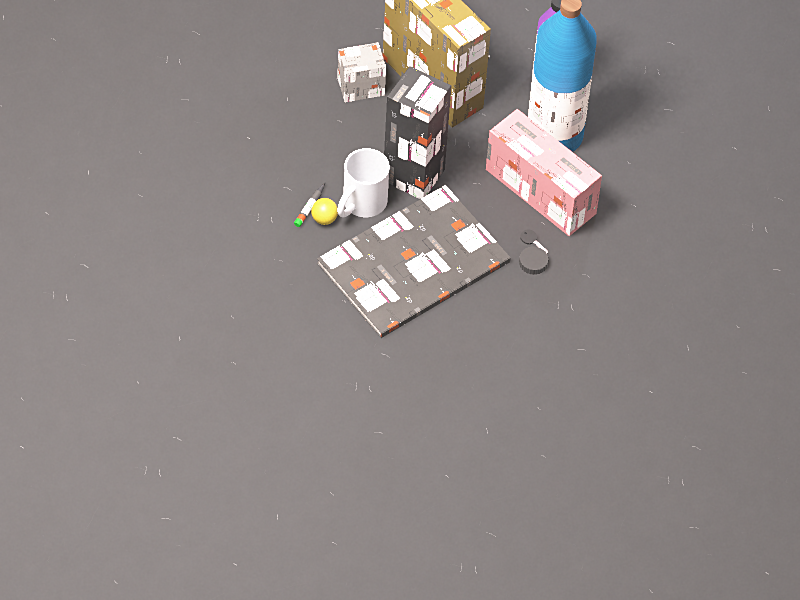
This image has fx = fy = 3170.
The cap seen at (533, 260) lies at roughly 15.4 ft from the camera.
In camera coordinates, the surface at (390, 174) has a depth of 15.6 ft.
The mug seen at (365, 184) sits 15.4 ft from the camera.
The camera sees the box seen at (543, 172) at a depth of 15.4 ft.
